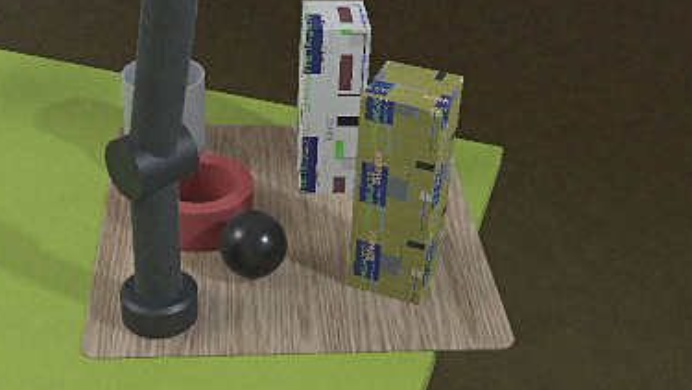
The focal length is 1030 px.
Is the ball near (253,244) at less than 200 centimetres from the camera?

Yes

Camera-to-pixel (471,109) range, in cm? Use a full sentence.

The photo places pixel (471,109) at a depth of 277.2 centimetres.

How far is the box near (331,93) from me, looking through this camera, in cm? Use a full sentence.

The photo places the box near (331,93) at a depth of 107.2 centimetres.

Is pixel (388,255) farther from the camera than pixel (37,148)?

No

